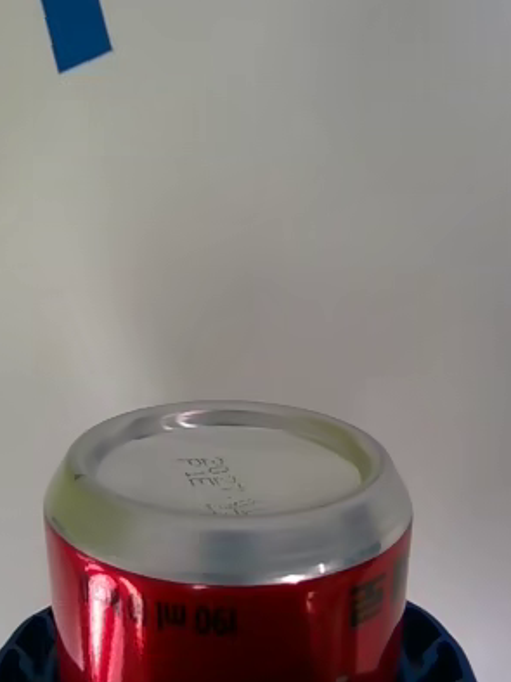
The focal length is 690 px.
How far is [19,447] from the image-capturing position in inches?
8.63

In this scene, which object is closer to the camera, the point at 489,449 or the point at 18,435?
the point at 489,449

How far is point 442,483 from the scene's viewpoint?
18.7cm

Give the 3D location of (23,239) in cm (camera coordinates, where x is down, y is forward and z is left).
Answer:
(-3.3, 22.0, 7.6)

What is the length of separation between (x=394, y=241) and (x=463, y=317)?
0.028 m

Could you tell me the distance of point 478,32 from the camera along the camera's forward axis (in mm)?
187

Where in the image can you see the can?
[227,603]

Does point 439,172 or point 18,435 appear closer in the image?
point 439,172

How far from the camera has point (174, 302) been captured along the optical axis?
0.679ft

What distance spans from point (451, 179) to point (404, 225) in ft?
0.056

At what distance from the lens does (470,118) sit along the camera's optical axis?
0.187 meters

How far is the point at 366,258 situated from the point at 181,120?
0.070m

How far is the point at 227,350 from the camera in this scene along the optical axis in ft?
0.665

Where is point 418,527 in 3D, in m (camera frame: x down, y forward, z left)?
(0.052, 0.188, -0.045)

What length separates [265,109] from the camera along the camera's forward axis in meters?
0.201

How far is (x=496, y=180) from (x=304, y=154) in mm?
52

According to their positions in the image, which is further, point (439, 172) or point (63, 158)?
point (63, 158)

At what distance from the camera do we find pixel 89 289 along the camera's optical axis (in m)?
0.214
